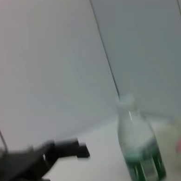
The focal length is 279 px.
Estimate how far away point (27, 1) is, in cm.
85.0
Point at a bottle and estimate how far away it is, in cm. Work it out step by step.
Position in the image: (140, 153)
Edges: (120, 148), (155, 137)
Span in the image = √((155 - 120)² + (148 - 137)²) = 37 px
Real span ≈ 5.8 cm
Distance from the camera = focal length · real span / span in the image = 279 · 5.8 / 37 = 43.7 cm
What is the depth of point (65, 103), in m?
0.907
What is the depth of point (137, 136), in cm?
42.4
